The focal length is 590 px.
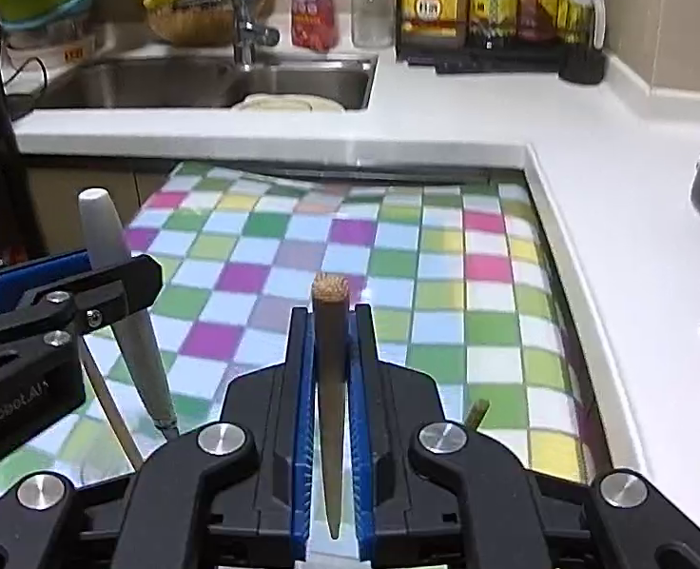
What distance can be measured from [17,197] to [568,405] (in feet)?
2.90

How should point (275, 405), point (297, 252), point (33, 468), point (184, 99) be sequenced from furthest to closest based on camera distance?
point (184, 99) → point (297, 252) → point (33, 468) → point (275, 405)

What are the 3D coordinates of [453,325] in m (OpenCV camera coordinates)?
(0.096, 0.040, 0.540)

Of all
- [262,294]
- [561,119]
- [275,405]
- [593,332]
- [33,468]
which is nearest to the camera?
[275,405]

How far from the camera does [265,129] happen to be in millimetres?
815

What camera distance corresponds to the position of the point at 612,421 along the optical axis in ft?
1.31

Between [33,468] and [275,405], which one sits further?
[33,468]

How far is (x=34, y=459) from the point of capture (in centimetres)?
40.2

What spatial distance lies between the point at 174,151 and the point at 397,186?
0.33 metres

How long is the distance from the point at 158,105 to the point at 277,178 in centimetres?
48.7

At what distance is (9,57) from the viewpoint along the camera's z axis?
3.580 ft

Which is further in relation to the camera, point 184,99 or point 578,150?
point 184,99

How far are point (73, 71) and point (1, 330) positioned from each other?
1230 mm

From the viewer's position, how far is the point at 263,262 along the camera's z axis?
0.62 meters

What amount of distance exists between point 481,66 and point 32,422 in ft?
3.57

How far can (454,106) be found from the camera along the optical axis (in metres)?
0.89

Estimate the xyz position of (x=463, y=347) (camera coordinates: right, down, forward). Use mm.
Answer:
(101, 58, 515)

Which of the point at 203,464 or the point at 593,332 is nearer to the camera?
the point at 203,464

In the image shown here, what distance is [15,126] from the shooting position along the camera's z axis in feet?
2.81

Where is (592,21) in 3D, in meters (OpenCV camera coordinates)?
(0.440, -0.451, 0.902)

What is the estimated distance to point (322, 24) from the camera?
116.0 centimetres

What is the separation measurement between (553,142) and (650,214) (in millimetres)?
217

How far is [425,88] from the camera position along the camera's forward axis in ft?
3.17
